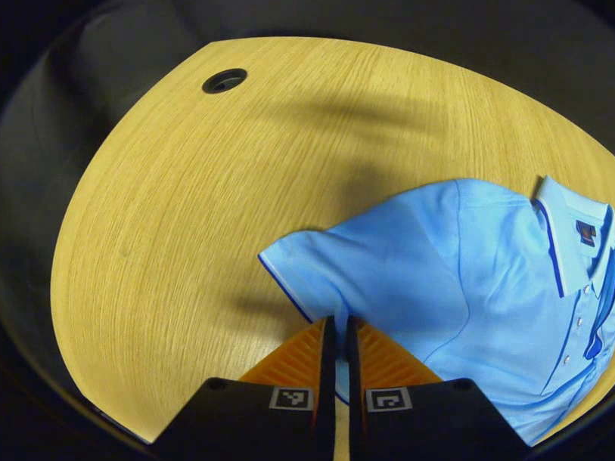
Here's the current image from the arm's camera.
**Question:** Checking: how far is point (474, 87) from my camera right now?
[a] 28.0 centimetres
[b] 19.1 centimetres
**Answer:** b

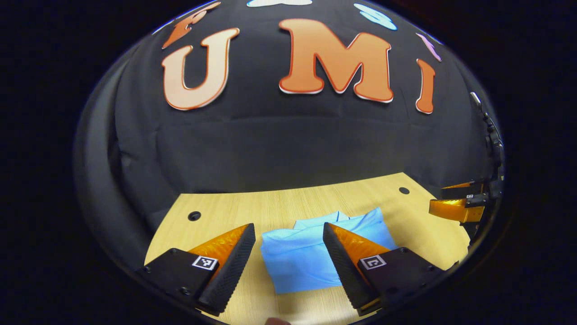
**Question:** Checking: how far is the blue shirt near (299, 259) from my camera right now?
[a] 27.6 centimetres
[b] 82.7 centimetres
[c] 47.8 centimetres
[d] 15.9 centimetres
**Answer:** a

